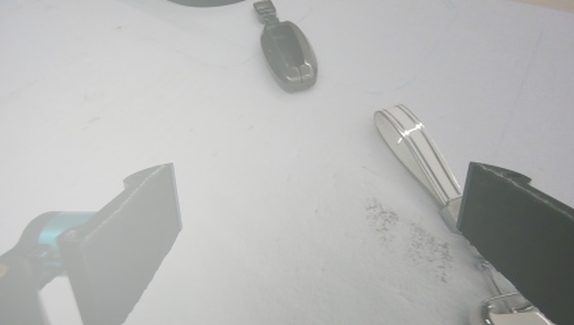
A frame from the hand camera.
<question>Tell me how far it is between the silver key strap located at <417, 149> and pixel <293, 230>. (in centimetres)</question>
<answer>8.8 centimeters</answer>
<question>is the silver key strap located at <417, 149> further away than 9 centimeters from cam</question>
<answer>Yes</answer>
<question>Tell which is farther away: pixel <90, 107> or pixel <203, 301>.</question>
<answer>Pixel <90, 107></answer>
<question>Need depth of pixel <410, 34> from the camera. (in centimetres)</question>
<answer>27.2 centimeters</answer>
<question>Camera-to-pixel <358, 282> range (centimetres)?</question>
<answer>14.4 centimeters</answer>
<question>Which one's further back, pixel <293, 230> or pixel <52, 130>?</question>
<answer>Pixel <52, 130></answer>
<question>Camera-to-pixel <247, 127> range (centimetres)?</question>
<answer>21.3 centimeters</answer>
